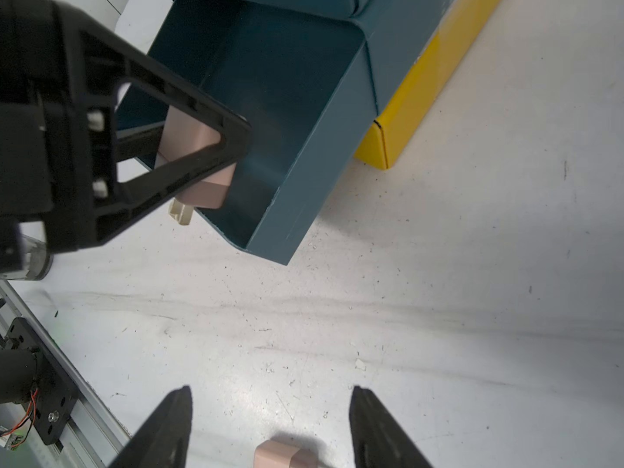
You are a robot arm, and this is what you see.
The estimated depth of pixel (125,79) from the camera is 9.3 cm.
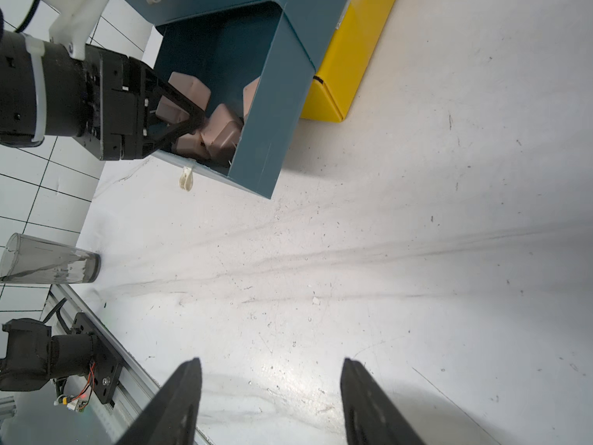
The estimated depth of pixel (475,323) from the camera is 21.1 cm.
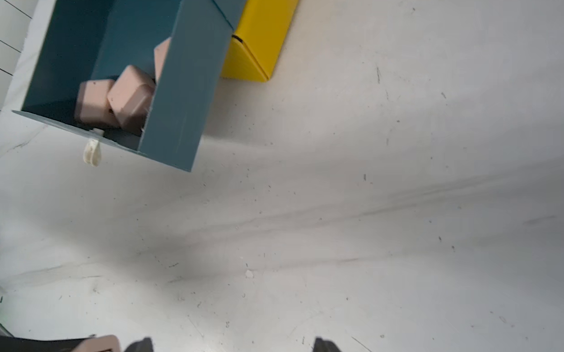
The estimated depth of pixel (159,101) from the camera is 19.5 cm.
